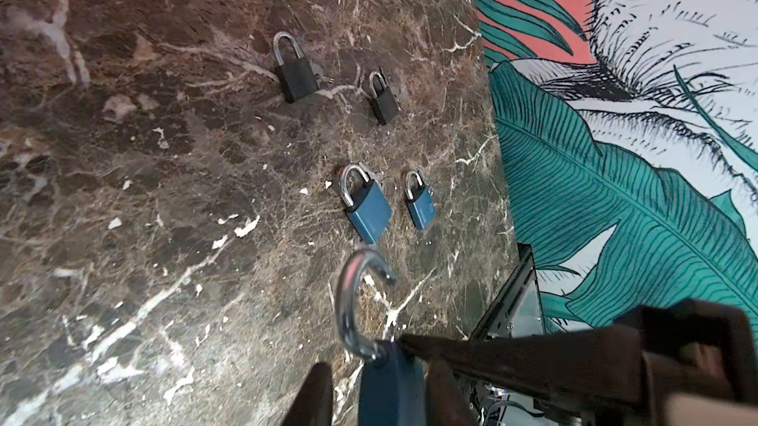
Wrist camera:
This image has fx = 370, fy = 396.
If the gripper's shell got scuffed by the small black padlock @ (x=296, y=74), which side, right or left in the camera's view, would the scuff least likely be on?
Answer: Right.
If the image gets a direction arrow showing which way the gripper must move to reach the small black padlock @ (x=296, y=74), does it point left or right?
Answer: Left.
